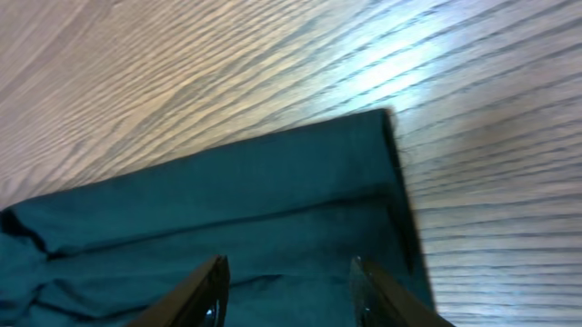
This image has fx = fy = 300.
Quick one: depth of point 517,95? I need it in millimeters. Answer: 137 mm
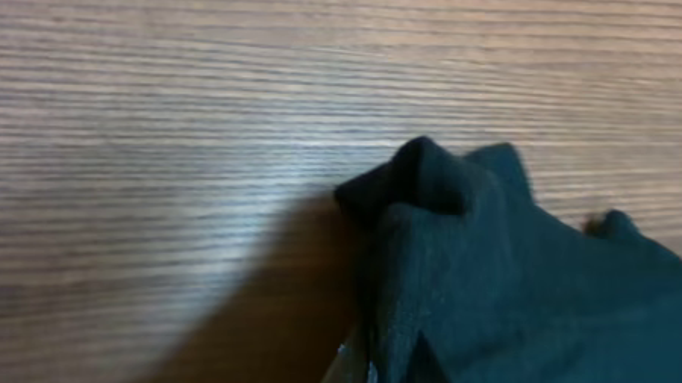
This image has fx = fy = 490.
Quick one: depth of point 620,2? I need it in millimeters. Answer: 238 mm
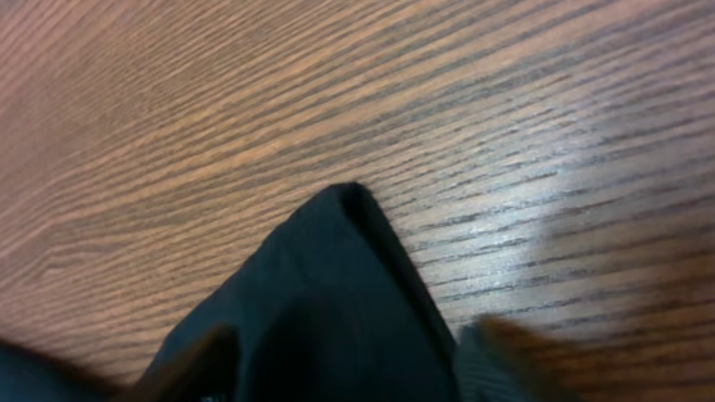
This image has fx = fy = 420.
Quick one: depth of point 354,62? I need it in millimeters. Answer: 127 mm
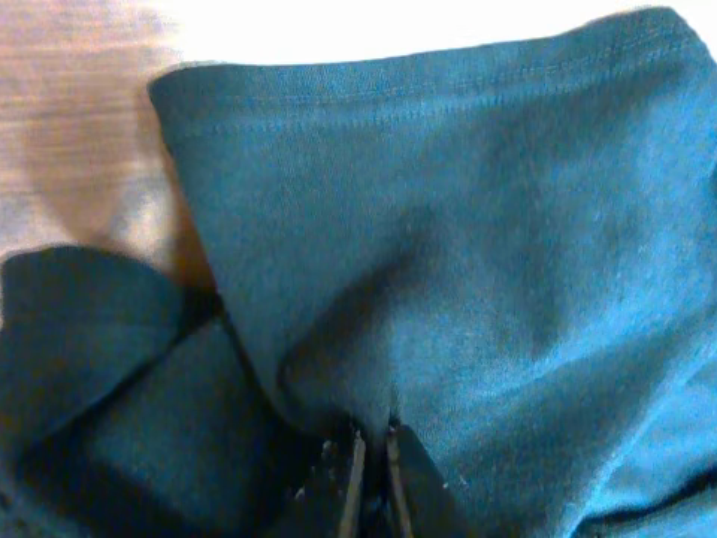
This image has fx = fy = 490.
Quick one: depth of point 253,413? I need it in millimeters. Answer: 141 mm
